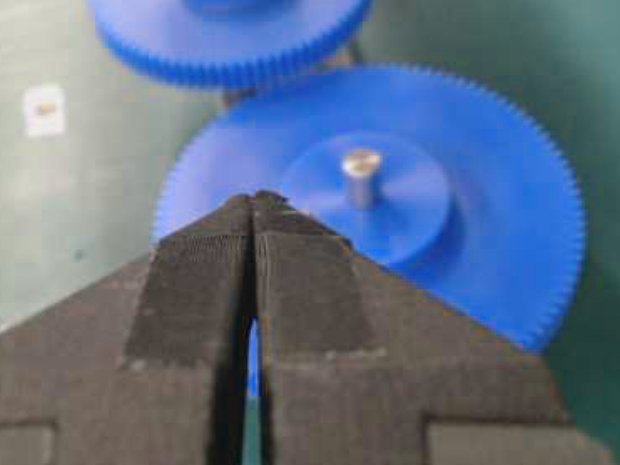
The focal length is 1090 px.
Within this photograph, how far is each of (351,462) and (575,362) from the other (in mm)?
325

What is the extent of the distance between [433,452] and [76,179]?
1.290ft

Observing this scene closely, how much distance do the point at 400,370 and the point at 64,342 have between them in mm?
30

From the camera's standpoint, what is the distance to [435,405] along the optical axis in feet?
0.281

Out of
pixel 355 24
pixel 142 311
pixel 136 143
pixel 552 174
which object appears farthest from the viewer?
pixel 136 143

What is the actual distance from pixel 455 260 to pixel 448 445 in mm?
280

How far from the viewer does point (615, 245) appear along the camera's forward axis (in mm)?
419

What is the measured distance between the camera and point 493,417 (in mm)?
85

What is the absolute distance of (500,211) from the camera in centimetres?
37.1

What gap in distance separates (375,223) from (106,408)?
0.276 meters

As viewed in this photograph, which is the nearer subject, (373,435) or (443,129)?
(373,435)

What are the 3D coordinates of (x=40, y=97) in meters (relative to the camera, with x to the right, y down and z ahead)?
(-0.122, -0.061, 0.488)

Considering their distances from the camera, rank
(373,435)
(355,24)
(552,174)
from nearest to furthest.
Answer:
(373,435) < (552,174) < (355,24)

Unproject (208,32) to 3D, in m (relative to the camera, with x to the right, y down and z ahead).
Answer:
(-0.039, -0.076, 0.411)

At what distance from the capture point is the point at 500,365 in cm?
9.0

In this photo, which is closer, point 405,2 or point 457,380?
point 457,380

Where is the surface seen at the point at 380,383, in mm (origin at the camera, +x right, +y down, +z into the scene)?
(6, 12, 88)

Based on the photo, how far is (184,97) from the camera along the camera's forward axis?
48.1 centimetres

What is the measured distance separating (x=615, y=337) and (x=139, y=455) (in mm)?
339

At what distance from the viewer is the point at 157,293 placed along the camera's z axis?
4.38 inches

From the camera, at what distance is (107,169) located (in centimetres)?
45.9

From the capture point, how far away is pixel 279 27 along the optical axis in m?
0.409

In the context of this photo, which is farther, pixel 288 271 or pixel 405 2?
pixel 405 2
